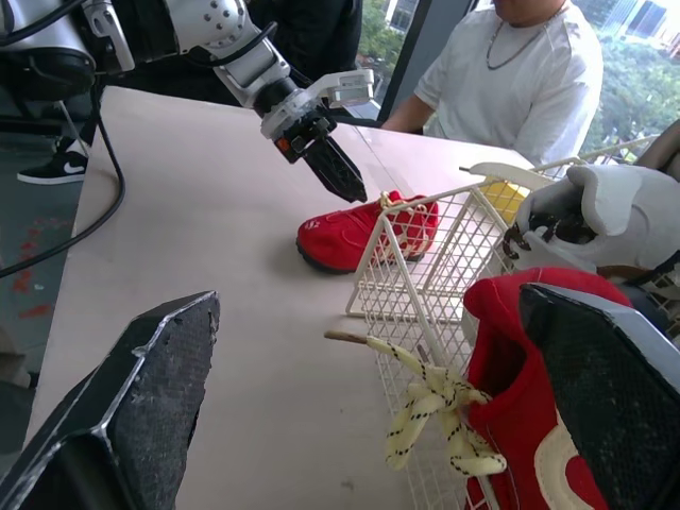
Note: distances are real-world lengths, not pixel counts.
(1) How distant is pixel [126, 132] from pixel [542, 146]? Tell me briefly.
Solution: Just about 80.0 centimetres.
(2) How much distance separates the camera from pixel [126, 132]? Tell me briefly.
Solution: About 48.8 centimetres.
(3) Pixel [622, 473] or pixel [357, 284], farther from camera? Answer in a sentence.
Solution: Pixel [357, 284] is farther.
